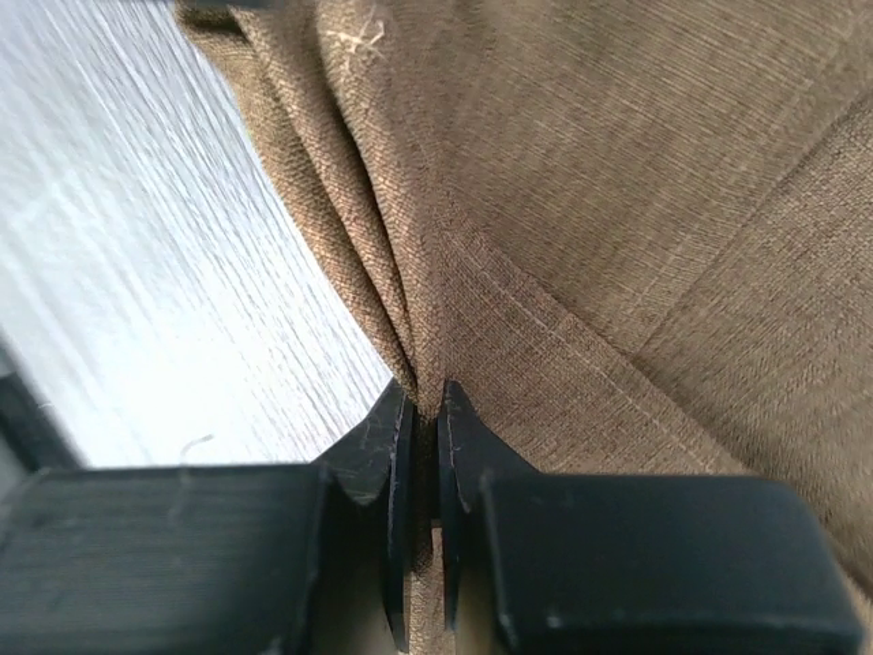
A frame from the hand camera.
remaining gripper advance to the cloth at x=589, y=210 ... 3.5 cm
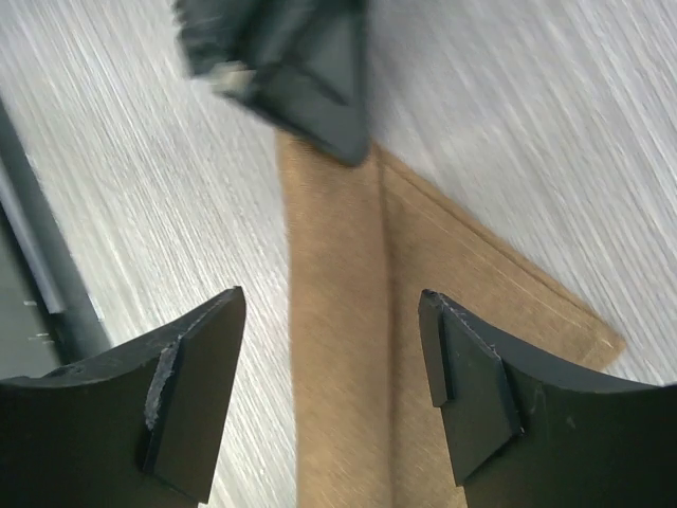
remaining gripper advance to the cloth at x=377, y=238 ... 6.5 cm
